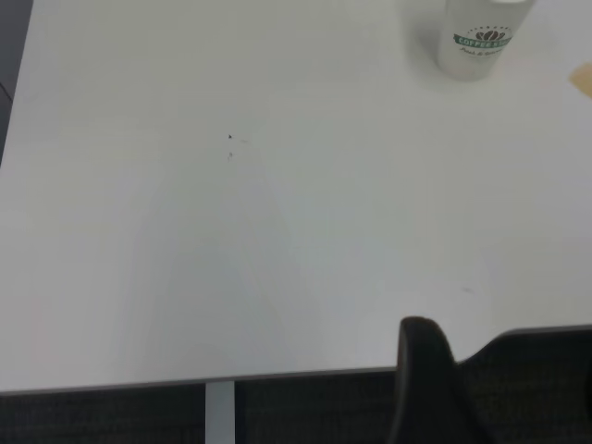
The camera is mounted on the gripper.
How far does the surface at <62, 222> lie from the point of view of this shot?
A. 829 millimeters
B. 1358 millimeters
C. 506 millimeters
C

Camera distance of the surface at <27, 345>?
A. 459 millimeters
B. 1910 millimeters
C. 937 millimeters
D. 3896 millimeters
A

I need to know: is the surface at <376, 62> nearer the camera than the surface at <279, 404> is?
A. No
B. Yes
B

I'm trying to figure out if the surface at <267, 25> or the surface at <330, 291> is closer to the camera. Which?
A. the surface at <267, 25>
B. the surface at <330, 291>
B

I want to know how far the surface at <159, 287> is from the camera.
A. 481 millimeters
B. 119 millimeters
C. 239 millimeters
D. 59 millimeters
A

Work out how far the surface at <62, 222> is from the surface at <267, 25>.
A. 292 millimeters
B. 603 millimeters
A

